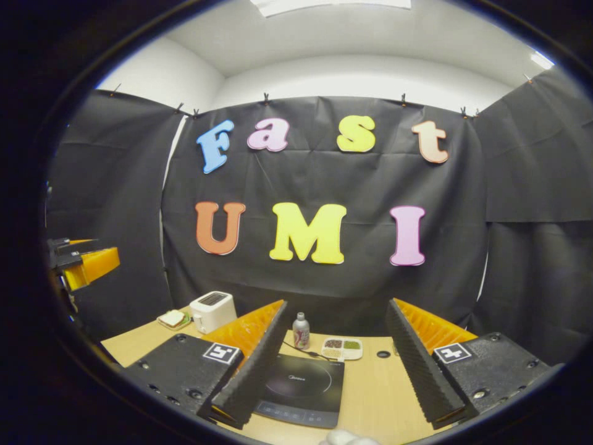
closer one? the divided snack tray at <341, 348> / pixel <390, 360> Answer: Pixel <390, 360>.
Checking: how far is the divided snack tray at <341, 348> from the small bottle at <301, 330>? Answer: The distance is about 7.4in.
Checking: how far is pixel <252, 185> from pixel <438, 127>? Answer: 45.2in or so.
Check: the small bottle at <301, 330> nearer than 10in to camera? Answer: No
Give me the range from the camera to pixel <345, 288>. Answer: 33.7in from the camera.
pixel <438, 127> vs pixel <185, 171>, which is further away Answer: The more distant is pixel <185, 171>.
